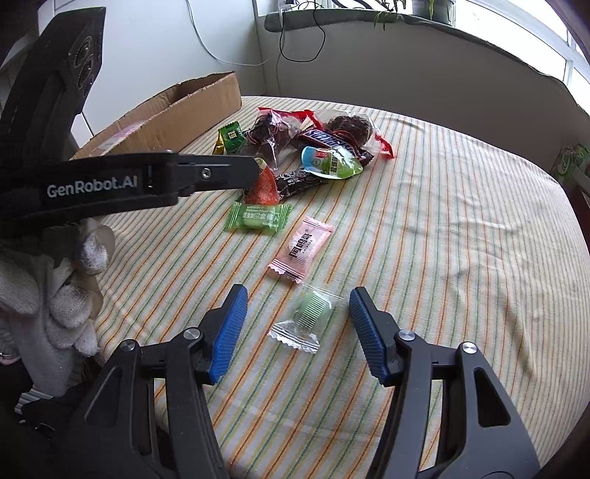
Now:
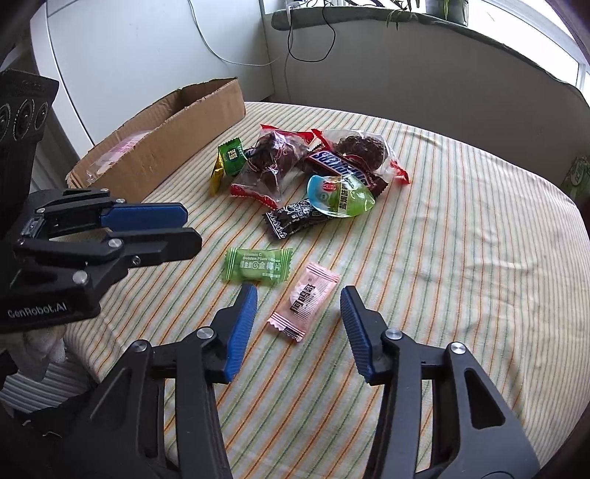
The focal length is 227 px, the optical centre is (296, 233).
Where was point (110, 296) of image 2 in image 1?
[111, 263]
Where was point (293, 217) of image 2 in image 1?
[289, 182]
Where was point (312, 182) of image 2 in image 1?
[306, 152]
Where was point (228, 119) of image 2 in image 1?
[226, 108]
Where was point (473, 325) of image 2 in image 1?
[464, 271]
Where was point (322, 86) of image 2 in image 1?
[312, 85]
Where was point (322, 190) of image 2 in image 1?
[315, 157]
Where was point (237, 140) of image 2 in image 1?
[236, 123]
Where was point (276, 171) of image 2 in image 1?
[273, 144]
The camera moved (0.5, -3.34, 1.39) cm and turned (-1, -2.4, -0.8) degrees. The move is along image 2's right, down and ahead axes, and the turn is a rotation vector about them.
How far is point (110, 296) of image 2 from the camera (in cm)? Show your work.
Same point in image 1: (111, 263)
Lens distortion: too large to triangulate
Depth by eye ≈ 14.4 cm
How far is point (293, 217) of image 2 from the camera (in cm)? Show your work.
Same point in image 1: (289, 182)
Lens distortion: small
With the camera's turn undone = (289, 182) rotated by (1, 2.4, 0.8) degrees = (299, 178)
Disparity in y = 178 − 217 = -39 px
Pixels from centre = 178 − 233 = -55 px
Depth = (focal length × move down − pixels from centre × move ahead) ÷ disparity = (227 × (-3.34) − (-55) × 1.39) ÷ (-39) = (-758.18 − (-76.45)) ÷ (-39) = -681.73 ÷ (-39) = 17.5 cm
